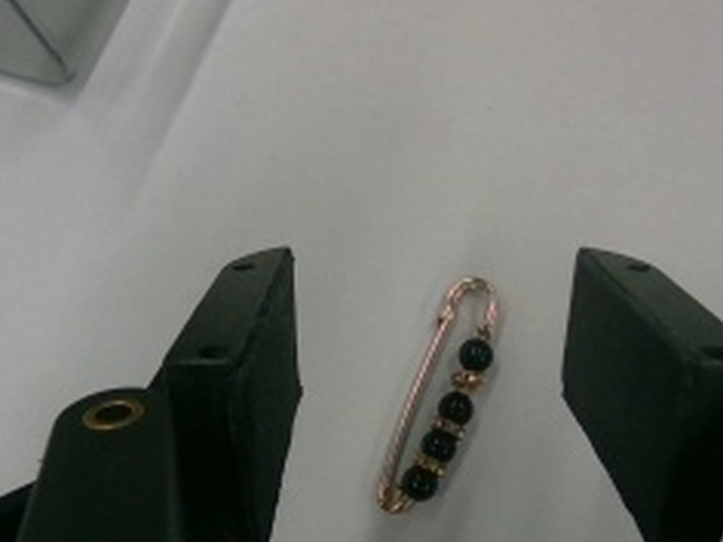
How long is it, the beaded pin located at (415,491)? 2.2 inches
The beaded pin located at (415,491): how wide? 0.6 inches
how far away is the beaded pin located at (415,491) from the camera in this shot 5.5 inches
